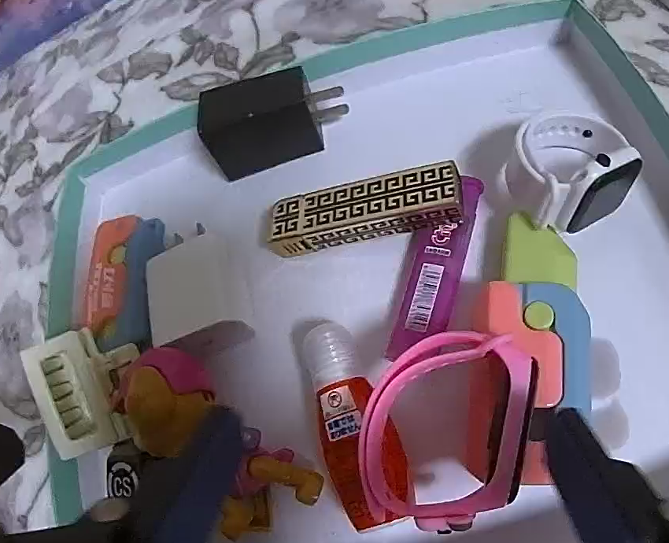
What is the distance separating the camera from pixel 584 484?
0.079 metres

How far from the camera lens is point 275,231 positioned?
200mm

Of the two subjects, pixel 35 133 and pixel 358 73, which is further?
pixel 35 133

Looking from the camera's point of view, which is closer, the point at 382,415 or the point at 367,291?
the point at 382,415

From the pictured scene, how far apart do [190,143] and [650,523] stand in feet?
0.847

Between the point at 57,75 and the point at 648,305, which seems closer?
the point at 648,305

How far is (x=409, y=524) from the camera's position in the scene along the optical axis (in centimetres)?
15.6

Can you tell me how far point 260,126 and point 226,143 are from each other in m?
0.018

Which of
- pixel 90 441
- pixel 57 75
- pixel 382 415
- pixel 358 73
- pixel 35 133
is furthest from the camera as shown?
pixel 57 75

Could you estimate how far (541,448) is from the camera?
0.445 ft

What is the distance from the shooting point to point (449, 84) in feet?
0.741

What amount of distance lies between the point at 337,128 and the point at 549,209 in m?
0.116

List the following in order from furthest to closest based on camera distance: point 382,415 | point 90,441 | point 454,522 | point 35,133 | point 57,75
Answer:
point 57,75
point 35,133
point 90,441
point 382,415
point 454,522

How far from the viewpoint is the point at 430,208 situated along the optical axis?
6.81 inches

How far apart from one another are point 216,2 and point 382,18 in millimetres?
143

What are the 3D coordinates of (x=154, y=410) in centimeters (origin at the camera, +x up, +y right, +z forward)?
(-4.7, -6.3, 15.4)

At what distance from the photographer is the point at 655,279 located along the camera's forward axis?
16.2 cm

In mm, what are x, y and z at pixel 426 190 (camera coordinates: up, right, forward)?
(30, 34, 176)

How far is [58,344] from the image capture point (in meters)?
0.179

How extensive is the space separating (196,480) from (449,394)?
11.0cm

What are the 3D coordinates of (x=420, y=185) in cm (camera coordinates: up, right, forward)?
(3.2, 3.2, 17.8)

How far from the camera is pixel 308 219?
0.195 metres

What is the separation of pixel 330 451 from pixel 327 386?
0.076 ft
